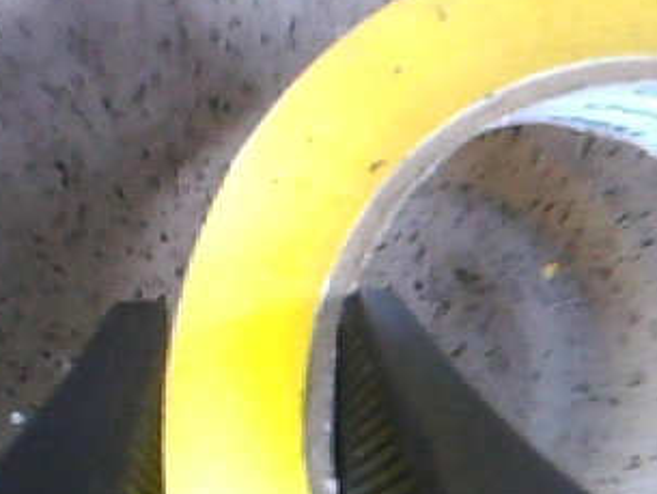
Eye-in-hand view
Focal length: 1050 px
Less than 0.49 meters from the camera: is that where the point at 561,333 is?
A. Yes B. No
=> A
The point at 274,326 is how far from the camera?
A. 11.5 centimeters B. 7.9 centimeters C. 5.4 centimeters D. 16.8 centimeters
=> A
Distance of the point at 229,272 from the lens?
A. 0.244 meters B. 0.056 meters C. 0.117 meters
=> C
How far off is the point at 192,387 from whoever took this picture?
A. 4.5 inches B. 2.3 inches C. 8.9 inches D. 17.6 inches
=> A
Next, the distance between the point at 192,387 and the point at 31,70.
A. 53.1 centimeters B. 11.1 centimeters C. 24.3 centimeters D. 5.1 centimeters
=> B
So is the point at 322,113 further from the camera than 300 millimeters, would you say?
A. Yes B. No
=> B
